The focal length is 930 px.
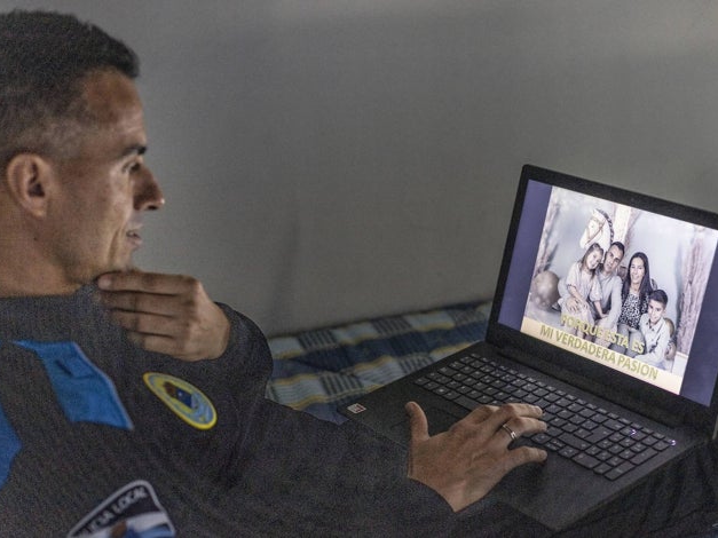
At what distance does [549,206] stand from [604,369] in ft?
0.79

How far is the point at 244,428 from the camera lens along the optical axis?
1177mm

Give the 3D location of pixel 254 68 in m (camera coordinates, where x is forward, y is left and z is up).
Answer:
(1.45, 0.16, 0.31)

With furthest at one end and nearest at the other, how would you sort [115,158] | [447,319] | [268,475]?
1. [447,319]
2. [268,475]
3. [115,158]

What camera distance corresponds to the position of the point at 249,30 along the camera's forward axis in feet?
4.67

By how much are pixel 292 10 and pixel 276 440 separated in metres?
0.67

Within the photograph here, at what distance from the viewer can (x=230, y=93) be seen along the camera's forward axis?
1.44 metres

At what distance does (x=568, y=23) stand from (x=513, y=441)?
0.87m

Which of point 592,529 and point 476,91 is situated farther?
point 476,91

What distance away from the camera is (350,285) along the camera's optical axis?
5.50 feet

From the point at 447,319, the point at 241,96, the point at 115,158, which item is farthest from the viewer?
the point at 447,319

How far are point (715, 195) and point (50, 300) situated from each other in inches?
57.3

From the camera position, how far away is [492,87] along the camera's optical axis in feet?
5.42

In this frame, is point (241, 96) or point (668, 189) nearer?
point (241, 96)

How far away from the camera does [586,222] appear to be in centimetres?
126

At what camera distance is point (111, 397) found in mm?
902

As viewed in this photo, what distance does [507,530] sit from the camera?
3.66 feet

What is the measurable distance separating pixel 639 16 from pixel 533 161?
336 mm

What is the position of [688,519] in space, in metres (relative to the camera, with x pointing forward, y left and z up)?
(1.15, -0.41, -0.31)

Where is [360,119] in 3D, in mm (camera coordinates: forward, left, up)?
(1561, -2, 252)

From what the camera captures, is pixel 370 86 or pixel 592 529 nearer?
pixel 592 529

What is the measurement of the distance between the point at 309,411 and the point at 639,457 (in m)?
0.50

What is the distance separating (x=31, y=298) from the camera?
3.08 ft
